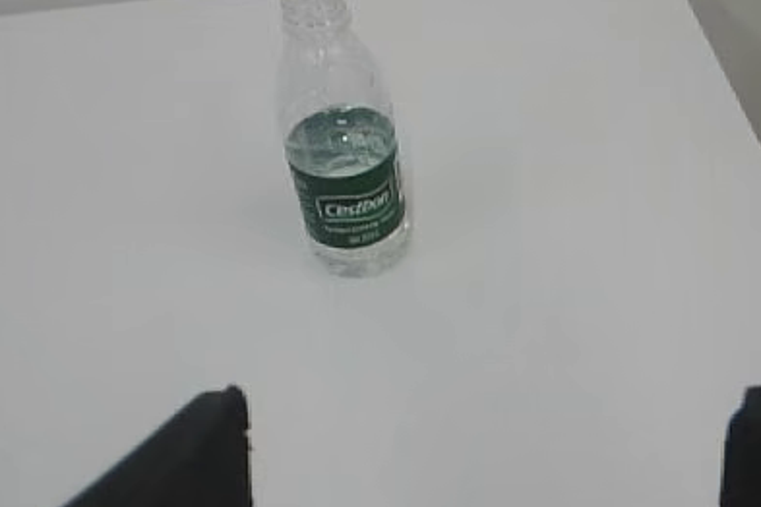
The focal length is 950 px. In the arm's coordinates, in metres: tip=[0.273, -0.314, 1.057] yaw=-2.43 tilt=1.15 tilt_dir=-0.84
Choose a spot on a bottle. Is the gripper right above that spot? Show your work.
Bottle: at (339, 132)
Going straight down, the gripper lands: below the image
Error right in the image ≈ -0.072 m
Error up in the image ≈ 0.280 m
Image right, in the arm's axes = (cos(yaw), sin(yaw)) = (cos(-2.43), sin(-2.43)) = (-0.757, -0.653)
Image up, in the arm's axes = (-sin(yaw), cos(yaw)) = (0.653, -0.757)
Move = error right × image right + error up × image up = -0.072 × (-0.757, -0.653) + 0.280 × (0.653, -0.757) = (0.237, -0.165) m
Goal = tip + move = (0.273, -0.314) + (0.237, -0.165) = (0.510, -0.479) m
Length of the move = √(0.237² + (-0.165)²) = 0.289 m
Lined up (within 0.02 m)? 0.289 ≥ 0.02, so no
